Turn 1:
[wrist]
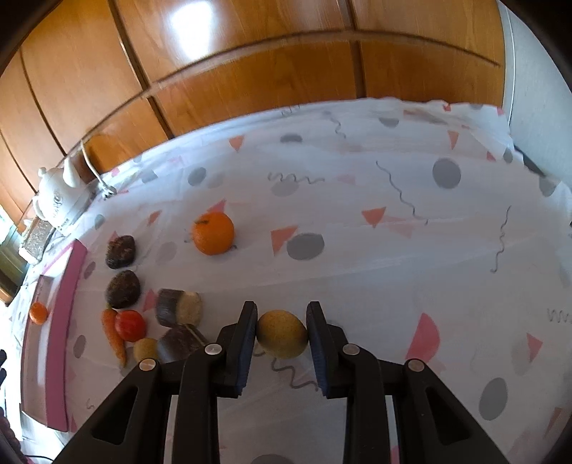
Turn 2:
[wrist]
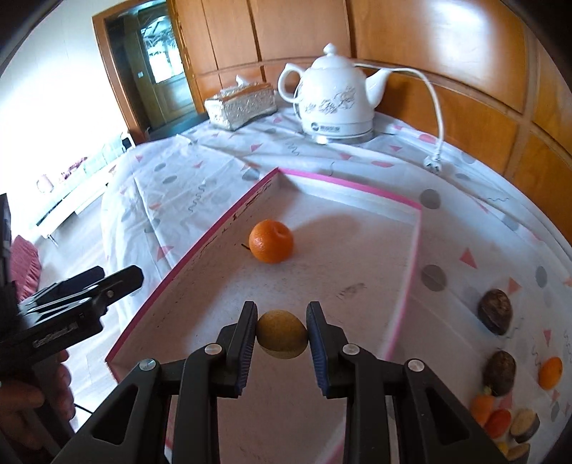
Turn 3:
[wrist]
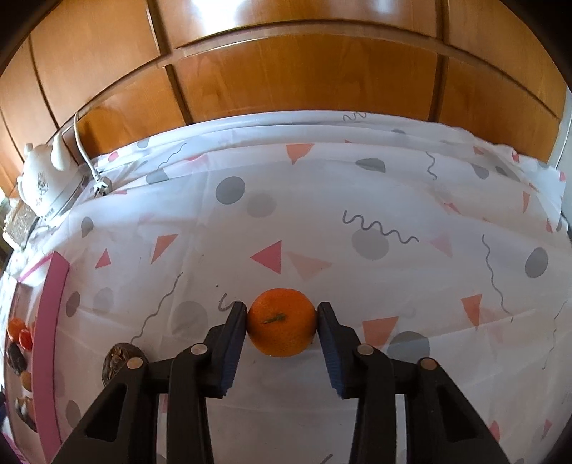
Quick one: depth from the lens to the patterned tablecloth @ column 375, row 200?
About 17 centimeters.
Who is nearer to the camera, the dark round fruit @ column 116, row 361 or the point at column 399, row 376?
The point at column 399, row 376.
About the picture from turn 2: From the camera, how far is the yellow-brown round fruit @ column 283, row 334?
About 10 centimeters.
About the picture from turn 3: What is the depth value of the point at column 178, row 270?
About 16 centimeters.
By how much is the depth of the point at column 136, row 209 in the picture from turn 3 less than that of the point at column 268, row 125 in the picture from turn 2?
26 centimeters.
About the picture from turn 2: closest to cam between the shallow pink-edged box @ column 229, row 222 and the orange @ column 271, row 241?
The orange.
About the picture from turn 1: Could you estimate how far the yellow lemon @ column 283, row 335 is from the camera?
About 10 centimeters.
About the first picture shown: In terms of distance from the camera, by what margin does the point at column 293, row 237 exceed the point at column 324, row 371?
About 11 centimeters.
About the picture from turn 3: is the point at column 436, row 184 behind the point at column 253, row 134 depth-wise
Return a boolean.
False
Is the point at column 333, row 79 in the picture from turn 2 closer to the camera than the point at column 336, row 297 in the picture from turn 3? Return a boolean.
False
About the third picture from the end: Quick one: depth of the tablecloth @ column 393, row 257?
About 15 centimeters.
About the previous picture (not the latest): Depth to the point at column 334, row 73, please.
About 27 centimeters.
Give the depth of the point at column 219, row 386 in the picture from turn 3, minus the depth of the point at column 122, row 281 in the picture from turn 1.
-11 centimeters.
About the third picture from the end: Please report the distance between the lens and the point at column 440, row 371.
About 9 centimeters.
